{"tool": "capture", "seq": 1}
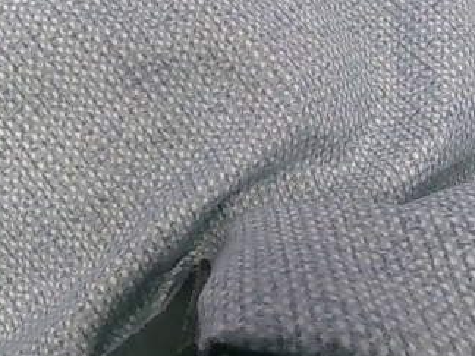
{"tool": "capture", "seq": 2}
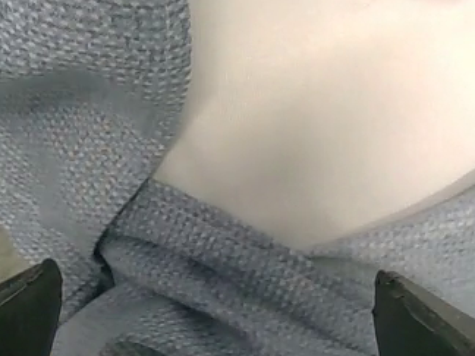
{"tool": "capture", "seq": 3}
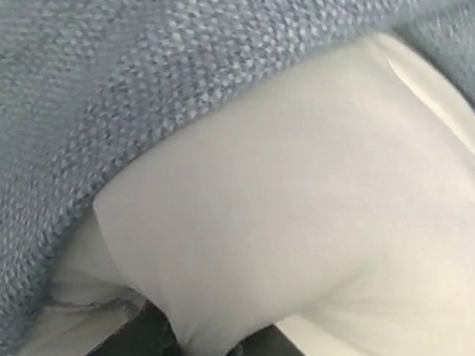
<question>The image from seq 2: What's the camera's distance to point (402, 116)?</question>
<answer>172 millimetres</answer>
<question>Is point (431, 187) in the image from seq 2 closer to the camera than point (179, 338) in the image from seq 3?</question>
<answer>No</answer>
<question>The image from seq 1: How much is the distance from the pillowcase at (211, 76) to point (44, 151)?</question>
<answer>45 millimetres</answer>
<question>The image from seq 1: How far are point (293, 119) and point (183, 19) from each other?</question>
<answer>37 millimetres</answer>
